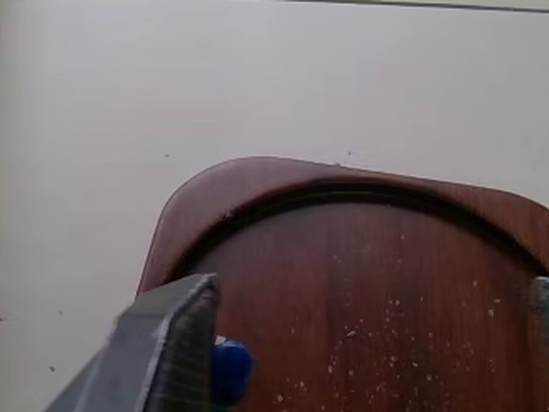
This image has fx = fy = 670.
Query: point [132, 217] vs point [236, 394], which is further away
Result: Point [132, 217]
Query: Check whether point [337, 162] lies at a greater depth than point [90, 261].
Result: Yep
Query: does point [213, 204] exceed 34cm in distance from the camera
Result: Nope
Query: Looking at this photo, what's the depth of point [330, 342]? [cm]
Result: 13.8cm
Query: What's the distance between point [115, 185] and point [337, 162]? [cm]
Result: 5.3cm
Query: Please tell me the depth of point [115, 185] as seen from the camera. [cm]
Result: 14.9cm
